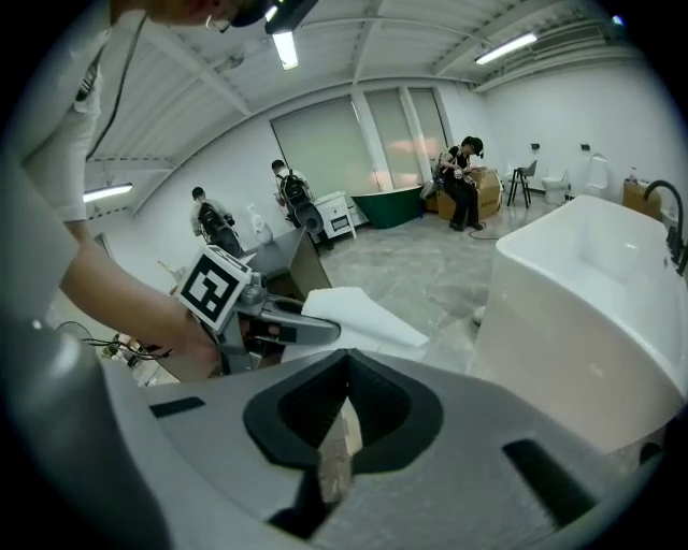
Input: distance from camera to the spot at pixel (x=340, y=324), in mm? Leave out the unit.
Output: 205
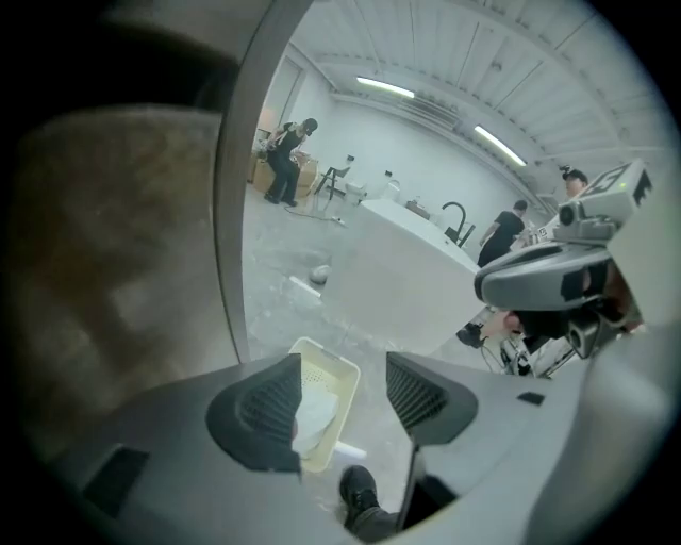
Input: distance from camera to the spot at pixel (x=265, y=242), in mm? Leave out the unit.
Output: 1151
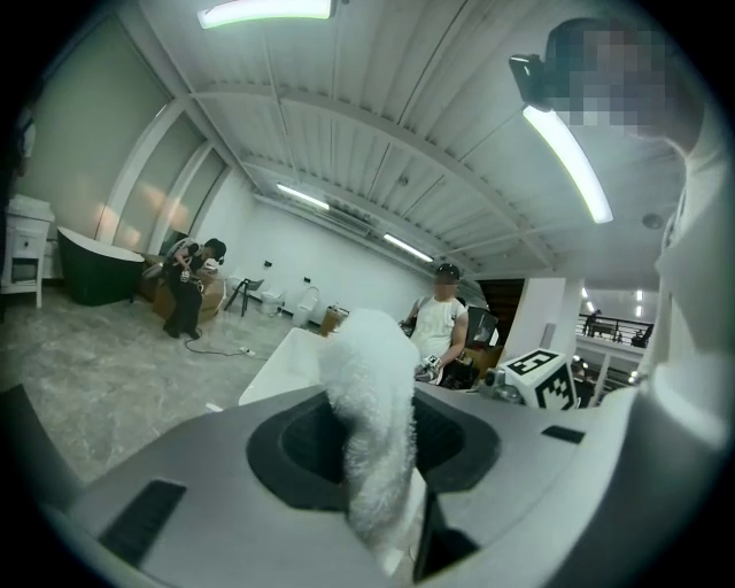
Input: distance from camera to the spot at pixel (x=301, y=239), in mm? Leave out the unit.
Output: 4112
